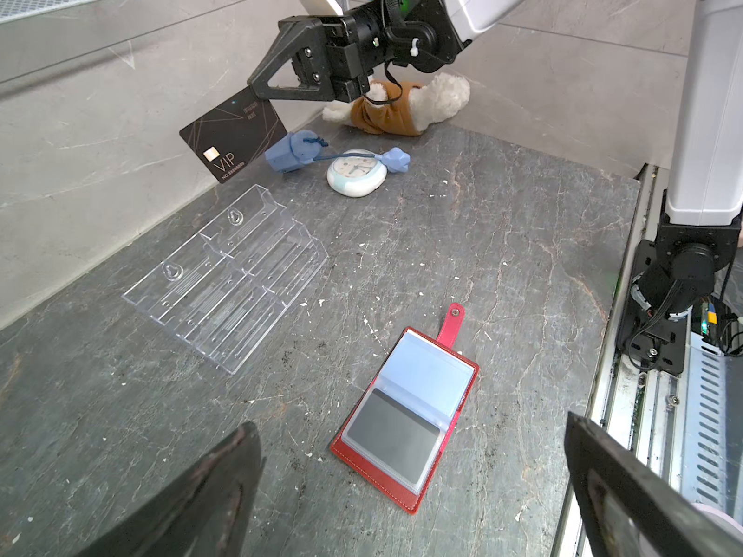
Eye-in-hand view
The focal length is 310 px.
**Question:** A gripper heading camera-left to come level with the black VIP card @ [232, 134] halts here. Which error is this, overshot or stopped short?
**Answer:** stopped short

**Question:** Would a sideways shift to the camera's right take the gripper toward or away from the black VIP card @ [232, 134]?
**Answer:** away from

